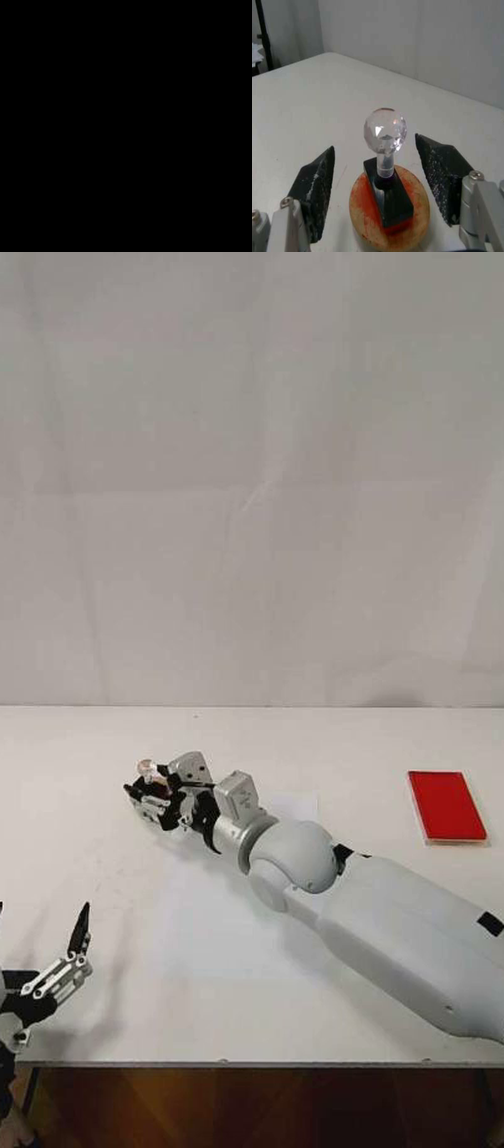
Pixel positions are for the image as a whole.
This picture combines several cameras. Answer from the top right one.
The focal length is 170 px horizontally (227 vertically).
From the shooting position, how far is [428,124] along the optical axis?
270 mm

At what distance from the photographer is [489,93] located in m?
0.293

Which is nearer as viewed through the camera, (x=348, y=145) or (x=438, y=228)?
(x=438, y=228)

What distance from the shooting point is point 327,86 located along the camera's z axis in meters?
0.357

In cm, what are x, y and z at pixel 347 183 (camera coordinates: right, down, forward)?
(-3.5, 4.9, 18.9)

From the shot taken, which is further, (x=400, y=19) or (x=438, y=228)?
(x=400, y=19)

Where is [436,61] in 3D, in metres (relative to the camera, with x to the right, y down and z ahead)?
(0.110, -0.092, 0.329)

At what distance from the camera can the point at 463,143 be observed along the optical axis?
24.1 centimetres

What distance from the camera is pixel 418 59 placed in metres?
0.353

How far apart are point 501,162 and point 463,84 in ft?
0.428

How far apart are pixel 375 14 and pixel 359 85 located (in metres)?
0.134

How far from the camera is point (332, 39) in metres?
0.531

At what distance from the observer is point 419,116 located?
28.5 centimetres

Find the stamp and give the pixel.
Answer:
[387,182]

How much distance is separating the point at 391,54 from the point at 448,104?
0.160 meters

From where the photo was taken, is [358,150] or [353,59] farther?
[353,59]

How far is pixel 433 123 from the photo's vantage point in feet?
0.895

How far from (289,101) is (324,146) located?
143 mm
